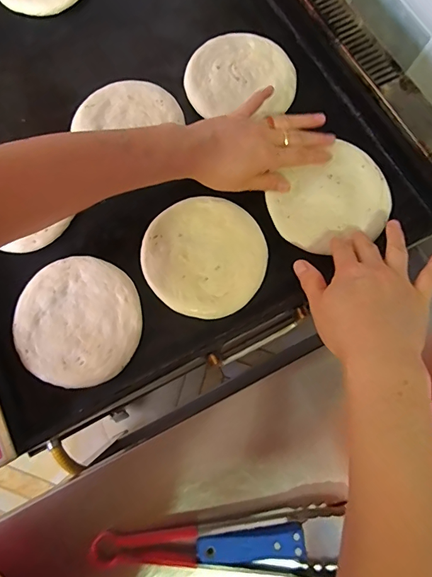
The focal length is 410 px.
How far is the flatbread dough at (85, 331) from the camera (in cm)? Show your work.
Edges: (77, 256), (77, 389)
Physical size ≈ 13.7 cm
Apparent size = 389 − 256 = 133 px
Distance from the camera = focal length × physical size / apparent size = 410 × 13.7 / 133 = 42.2 cm
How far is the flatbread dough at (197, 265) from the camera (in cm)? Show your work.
Edges: (140, 256), (269, 256)
Physical size ≈ 13.7 cm
Apparent size = 269 − 140 = 129 px
Distance from the camera = focal length × physical size / apparent size = 410 × 13.7 / 129 = 43.5 cm
